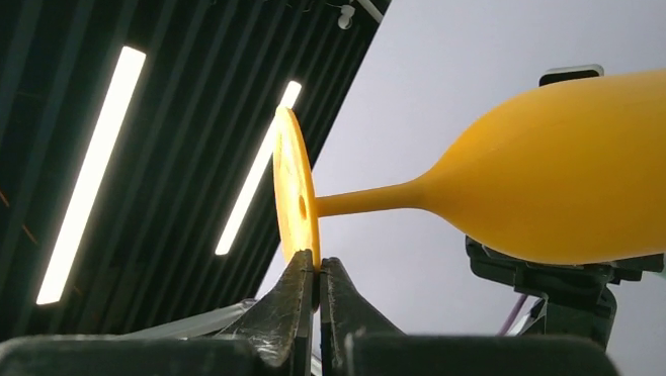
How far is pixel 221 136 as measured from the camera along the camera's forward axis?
233.8 centimetres

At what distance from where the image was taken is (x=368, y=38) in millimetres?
2892

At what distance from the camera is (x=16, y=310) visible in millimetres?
1873

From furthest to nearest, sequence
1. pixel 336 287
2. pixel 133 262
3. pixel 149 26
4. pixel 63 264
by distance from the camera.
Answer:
pixel 133 262 → pixel 63 264 → pixel 149 26 → pixel 336 287

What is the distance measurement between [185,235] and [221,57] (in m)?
1.00

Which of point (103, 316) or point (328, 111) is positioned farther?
point (328, 111)

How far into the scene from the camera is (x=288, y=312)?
3.46 inches

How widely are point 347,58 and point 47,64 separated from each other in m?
1.75

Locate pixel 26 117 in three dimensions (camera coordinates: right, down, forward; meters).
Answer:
(-1.109, -0.254, 1.569)

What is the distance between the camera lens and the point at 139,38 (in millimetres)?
1735

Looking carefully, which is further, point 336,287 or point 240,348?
point 336,287

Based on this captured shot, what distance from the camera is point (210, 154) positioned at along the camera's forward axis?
235.1 centimetres

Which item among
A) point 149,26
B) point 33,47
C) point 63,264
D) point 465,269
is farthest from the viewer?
point 63,264

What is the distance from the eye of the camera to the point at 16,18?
1.36 meters

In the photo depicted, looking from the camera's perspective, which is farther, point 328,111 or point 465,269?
point 328,111

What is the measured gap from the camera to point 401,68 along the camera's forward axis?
89.5 cm

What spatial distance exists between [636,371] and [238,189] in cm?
219.4

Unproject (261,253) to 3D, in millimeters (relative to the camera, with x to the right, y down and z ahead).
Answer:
(-511, 469, 3103)

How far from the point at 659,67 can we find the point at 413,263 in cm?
51.9

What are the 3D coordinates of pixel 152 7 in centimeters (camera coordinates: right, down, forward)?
(-70.5, -70.2, 172.2)

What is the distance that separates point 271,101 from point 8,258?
1.46 metres

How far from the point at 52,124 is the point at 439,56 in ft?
4.71

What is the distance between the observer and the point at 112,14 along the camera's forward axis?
1609mm
